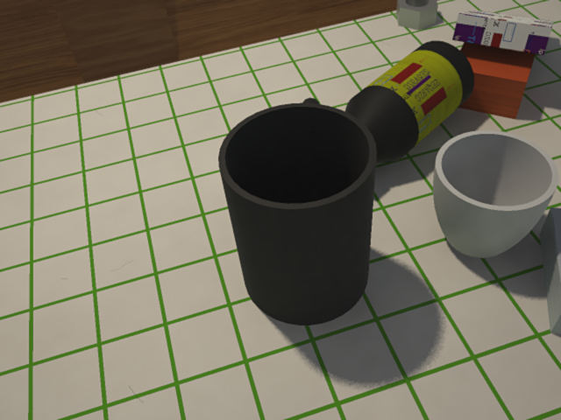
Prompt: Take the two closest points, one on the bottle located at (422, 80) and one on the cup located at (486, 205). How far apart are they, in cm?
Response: 3 cm

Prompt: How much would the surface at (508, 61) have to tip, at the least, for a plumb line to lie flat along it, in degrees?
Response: 90°

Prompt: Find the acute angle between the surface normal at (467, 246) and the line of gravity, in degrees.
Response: 71°

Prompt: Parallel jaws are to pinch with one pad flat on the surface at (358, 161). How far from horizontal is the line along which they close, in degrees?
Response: 0°

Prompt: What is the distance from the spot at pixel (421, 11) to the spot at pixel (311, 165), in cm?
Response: 24 cm

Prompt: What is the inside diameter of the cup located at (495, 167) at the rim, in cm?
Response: 5 cm

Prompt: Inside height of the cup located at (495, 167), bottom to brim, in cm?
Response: 5 cm

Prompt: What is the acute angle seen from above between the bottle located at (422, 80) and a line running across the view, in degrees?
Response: 46°

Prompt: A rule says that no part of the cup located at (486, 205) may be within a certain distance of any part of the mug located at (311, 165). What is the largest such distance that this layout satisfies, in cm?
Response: 4 cm

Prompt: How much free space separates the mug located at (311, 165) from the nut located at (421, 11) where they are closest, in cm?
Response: 20 cm

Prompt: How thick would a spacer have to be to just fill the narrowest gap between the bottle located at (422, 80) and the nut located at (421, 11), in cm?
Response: 9 cm

